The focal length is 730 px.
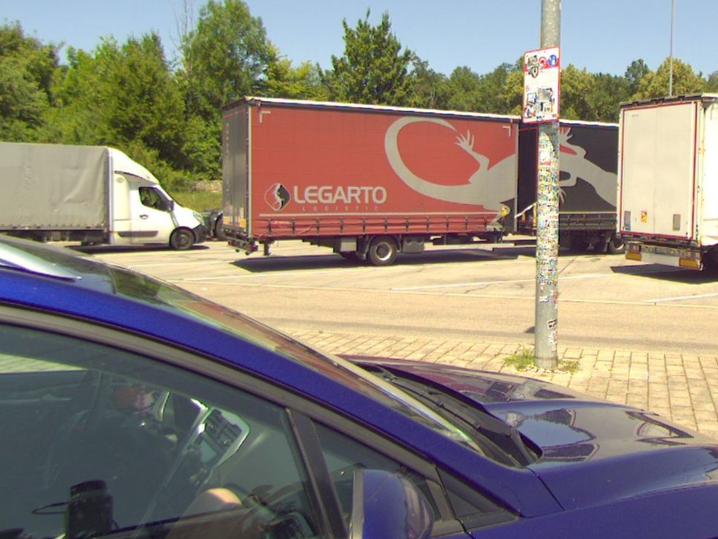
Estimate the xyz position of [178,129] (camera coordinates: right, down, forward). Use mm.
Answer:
(-9393, -7194, 39924)

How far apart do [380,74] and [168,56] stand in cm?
1351

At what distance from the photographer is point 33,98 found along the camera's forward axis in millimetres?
44501

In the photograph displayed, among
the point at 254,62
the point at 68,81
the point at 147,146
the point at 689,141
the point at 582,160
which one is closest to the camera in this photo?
the point at 689,141

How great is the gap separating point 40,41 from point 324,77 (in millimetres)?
20558

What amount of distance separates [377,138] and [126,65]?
24312mm

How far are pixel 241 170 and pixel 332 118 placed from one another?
8.45 ft

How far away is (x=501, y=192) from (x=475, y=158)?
1.23m

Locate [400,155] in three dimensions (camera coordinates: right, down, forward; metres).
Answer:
(1.11, -2.88, 19.14)

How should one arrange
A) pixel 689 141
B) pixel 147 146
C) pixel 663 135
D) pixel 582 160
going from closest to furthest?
pixel 689 141, pixel 663 135, pixel 582 160, pixel 147 146

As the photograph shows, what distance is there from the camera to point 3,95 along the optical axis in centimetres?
4172

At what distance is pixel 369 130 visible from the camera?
18716 millimetres

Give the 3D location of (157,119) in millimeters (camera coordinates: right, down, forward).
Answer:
(-9987, -7282, 38018)

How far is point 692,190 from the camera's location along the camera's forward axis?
592 inches

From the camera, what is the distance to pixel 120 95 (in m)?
38.1

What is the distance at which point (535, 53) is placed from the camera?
6265 millimetres

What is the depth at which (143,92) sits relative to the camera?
3817 centimetres

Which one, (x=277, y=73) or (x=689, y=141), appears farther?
(x=277, y=73)

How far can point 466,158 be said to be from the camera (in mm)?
19994

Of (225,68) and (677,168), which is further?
(225,68)

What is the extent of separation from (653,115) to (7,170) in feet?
58.4

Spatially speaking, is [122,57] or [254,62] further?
[254,62]

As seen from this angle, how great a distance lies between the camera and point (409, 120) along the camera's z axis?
62.8 feet
